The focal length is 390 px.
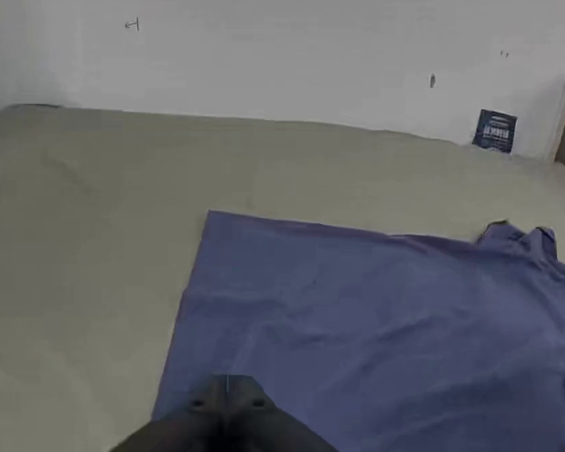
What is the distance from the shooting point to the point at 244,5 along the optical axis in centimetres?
101.6

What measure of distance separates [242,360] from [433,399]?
192 mm

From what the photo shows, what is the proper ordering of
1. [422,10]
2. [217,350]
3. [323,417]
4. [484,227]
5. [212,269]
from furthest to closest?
[422,10]
[484,227]
[212,269]
[217,350]
[323,417]

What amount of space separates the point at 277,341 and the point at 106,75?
1066mm

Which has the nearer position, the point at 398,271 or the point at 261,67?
the point at 398,271

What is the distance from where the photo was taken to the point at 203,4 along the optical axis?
39.37 inches

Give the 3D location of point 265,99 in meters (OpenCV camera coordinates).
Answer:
(-0.048, -0.398, 1.168)

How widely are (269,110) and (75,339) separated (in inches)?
38.94

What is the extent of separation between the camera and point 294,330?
0.396 meters

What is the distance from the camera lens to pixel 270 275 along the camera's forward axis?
467 mm

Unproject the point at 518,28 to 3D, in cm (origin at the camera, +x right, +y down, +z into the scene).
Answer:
(85.8, -68.2, 109.4)

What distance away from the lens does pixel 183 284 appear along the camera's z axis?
0.435m

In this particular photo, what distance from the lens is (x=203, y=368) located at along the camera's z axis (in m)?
0.339

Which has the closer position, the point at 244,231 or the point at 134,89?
the point at 244,231

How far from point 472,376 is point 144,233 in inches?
17.74

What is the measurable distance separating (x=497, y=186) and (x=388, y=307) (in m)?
0.641

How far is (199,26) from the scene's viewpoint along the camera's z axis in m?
1.033

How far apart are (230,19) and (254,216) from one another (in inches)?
29.99

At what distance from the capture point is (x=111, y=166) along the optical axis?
2.242 ft

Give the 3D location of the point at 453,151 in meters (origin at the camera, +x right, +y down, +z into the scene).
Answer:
(0.527, -0.222, 1.101)

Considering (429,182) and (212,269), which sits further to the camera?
(429,182)

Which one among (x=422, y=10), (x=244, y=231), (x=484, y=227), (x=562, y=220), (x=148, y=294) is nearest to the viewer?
(x=148, y=294)

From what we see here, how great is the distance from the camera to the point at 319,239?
21.37 inches
